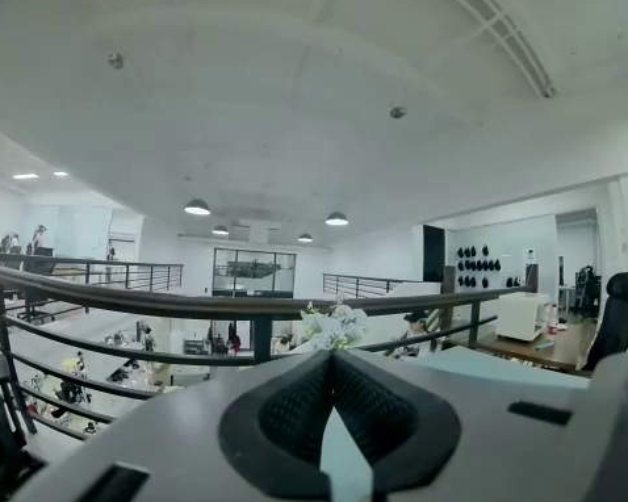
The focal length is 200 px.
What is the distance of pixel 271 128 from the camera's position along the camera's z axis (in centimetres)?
290.7

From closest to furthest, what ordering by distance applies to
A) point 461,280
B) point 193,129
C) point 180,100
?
point 180,100
point 193,129
point 461,280

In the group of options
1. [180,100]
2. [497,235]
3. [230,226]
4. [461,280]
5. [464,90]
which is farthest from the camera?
[230,226]

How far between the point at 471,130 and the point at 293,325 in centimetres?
796.6

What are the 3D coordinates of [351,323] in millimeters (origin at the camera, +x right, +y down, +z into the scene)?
(87, 173, 446)

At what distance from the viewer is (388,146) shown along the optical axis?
3.10 m

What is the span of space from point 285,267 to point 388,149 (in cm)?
555.6

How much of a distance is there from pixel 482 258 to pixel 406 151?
2.89 metres

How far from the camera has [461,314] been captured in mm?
3867

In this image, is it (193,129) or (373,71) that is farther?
(193,129)

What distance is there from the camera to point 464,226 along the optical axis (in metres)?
3.80

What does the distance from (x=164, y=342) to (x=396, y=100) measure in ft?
27.62

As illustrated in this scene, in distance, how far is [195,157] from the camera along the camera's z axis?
11.044 feet

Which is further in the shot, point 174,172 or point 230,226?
point 230,226

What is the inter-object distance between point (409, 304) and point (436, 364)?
12.89 inches

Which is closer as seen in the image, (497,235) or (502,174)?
(502,174)

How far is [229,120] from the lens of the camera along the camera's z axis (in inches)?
105.19

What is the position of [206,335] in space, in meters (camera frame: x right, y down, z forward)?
(-3.881, 3.058, 6.438)

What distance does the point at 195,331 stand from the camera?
6313 mm

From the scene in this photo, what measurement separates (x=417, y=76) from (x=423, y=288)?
10.593 feet

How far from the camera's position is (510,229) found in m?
2.96

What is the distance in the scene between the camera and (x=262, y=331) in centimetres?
69.4

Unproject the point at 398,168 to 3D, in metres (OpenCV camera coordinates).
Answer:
(1.723, -1.689, 3.666)
